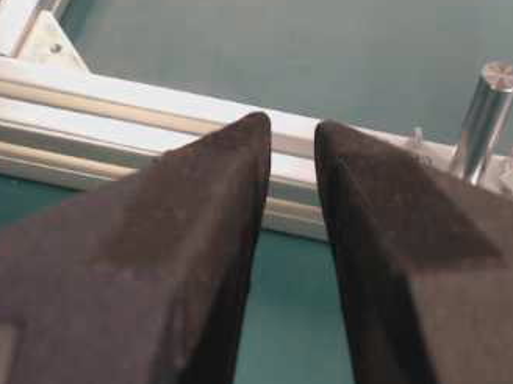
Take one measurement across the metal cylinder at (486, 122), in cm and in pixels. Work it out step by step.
Actual span: about 1.2 cm
Opposite edges: (467, 114), (503, 129)
Span in pixels = sqrt((503 - 467)^2 + (129 - 114)^2) = 39 px
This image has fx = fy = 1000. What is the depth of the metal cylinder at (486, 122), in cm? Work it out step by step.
Depth = focal length * actual span / span in pixels = 1000 * 1.2 / 39 = 30.8 cm
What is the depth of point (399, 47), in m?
0.41
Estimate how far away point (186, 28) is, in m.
0.41
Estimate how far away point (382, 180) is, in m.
0.11
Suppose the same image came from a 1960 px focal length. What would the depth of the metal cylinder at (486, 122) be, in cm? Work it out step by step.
Depth = focal length * actual span / span in pixels = 1960 * 1.2 / 39 = 60.3 cm
